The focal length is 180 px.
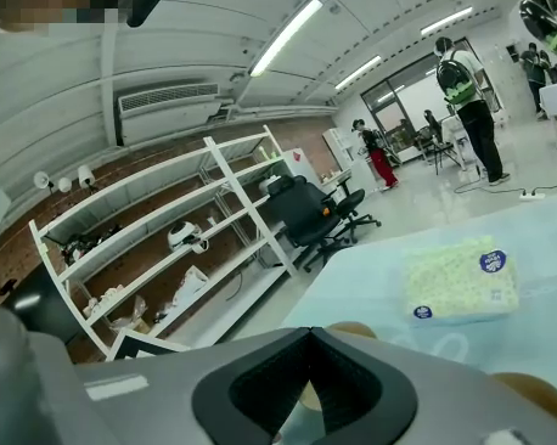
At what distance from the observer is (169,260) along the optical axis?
156.2cm

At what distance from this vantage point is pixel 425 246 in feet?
0.978

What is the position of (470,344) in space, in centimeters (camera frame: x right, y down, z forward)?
(20.1, 13.2, 10.5)

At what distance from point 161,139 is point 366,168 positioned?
414.7 centimetres

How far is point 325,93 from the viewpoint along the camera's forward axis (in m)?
4.169

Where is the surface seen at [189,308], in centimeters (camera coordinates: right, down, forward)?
(-110.7, 100.0, 202.7)

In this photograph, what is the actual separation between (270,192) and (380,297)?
2.024m

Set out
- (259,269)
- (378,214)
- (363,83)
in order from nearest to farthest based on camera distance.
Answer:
(378,214) → (259,269) → (363,83)

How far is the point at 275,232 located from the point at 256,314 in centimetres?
98.5

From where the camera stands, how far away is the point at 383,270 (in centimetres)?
32.6

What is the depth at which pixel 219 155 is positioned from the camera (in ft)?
6.955

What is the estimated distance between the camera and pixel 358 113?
4.384 m

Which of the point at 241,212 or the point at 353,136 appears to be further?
the point at 353,136

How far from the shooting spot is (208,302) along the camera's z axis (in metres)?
2.148

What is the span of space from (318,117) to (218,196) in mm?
3837

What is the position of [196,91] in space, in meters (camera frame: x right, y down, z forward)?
(-1.061, -1.604, 2.002)

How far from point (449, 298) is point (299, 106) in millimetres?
4386

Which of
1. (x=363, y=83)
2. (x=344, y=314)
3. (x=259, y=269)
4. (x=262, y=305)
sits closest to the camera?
(x=344, y=314)

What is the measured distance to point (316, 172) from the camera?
399.6 centimetres

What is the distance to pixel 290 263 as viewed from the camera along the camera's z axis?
88.15 inches

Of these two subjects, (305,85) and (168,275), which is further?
(305,85)

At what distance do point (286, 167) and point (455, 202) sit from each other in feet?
7.274

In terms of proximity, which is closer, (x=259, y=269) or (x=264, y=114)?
(x=259, y=269)
